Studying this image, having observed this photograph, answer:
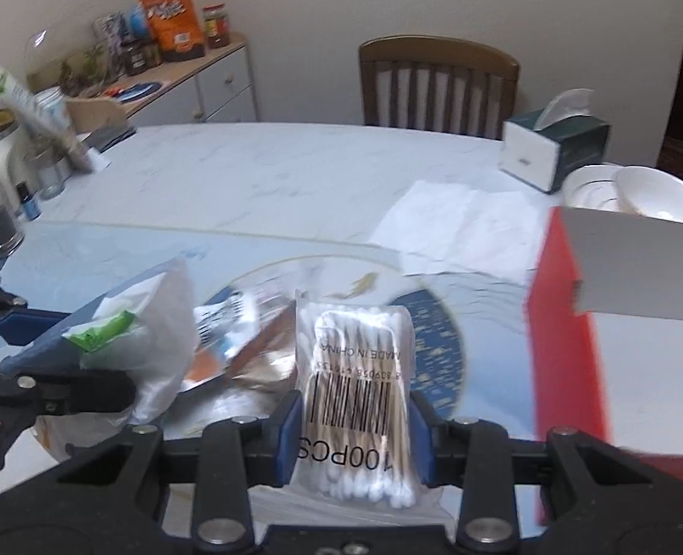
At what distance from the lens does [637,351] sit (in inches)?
13.16

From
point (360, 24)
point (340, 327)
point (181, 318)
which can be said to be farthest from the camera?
point (360, 24)

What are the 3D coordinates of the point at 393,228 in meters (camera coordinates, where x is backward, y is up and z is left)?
(-0.487, 0.053, -0.056)

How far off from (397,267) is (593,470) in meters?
0.369

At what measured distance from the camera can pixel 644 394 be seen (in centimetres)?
30.2

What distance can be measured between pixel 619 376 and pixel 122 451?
366 mm

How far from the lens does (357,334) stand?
15.5 cm

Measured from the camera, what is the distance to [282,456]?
10.0 centimetres

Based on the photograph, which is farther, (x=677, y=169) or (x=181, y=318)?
(x=677, y=169)

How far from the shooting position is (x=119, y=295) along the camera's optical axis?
0.170 meters

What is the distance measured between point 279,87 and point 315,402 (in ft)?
4.494

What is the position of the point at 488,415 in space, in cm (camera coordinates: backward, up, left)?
(-31.1, -10.1, -10.8)

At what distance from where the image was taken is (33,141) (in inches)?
24.09

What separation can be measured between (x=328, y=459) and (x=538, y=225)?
0.424 metres

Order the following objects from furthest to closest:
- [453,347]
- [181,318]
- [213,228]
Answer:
1. [213,228]
2. [453,347]
3. [181,318]

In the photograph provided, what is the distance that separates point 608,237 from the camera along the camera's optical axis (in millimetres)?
322

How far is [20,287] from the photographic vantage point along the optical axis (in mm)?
467

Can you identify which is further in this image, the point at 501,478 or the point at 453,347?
the point at 453,347

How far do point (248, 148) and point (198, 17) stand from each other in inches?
32.62

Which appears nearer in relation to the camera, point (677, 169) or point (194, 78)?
point (194, 78)

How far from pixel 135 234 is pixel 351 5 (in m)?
0.962

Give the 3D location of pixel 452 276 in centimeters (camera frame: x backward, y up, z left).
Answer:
(-42.6, 0.2, -10.7)

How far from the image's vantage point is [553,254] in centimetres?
30.8
